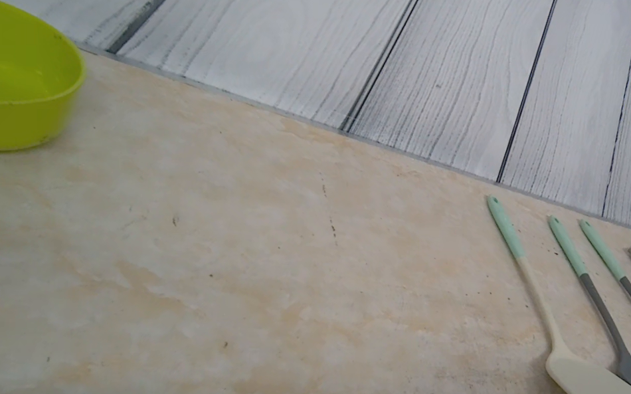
Camera-to-point at column 551, row 301 range? Tell me briefly. -> Estimated at 0.44 m.
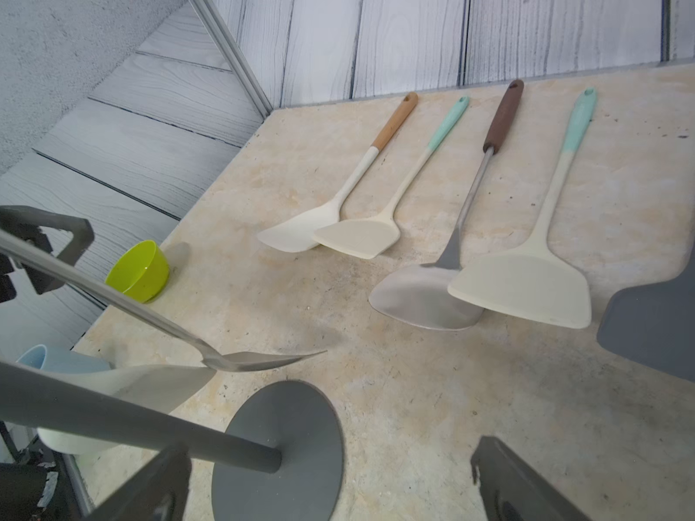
Camera-to-point at column 30, row 416 range? Tell me briefly. -> Estimated at 0.11 m.
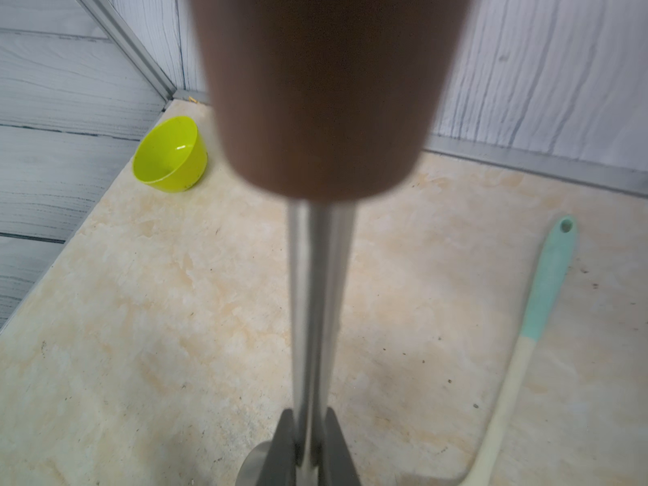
Camera-to-point at column 527, row 303 range? Tell me briefly. -> Estimated at 0.23 m.
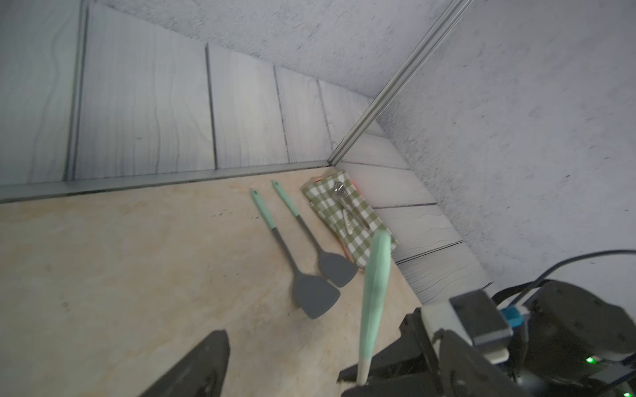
Camera-to-point at column 163, row 132 range? Tell me briefly. -> Estimated at 0.37 m.
